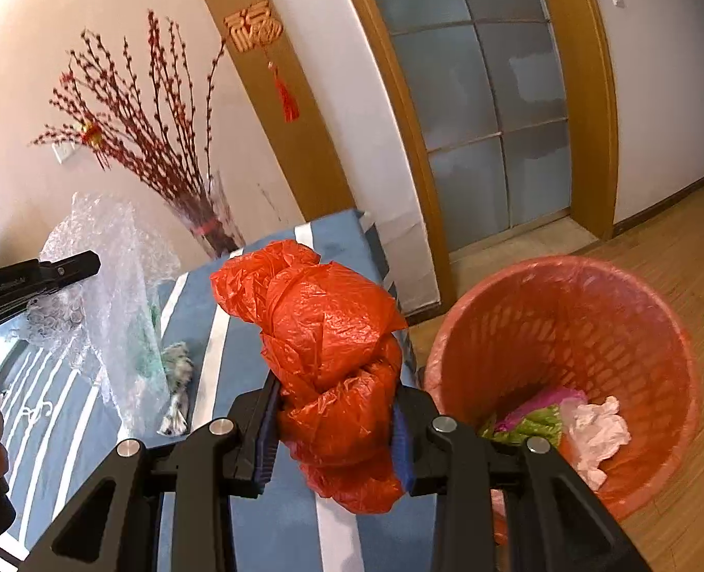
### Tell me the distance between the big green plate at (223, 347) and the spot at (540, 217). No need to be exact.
No big green plate in view.

### Give the pixel coordinates of the bunched orange plastic bag.
(329, 343)

